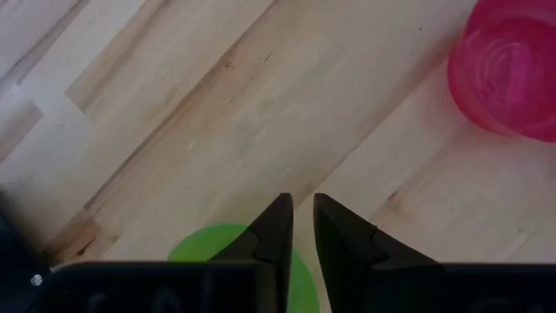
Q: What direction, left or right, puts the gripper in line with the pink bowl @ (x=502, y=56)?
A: right
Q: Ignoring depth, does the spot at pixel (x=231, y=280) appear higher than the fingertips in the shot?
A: no
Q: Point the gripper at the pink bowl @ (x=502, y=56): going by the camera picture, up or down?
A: up
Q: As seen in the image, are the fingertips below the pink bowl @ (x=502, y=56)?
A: yes
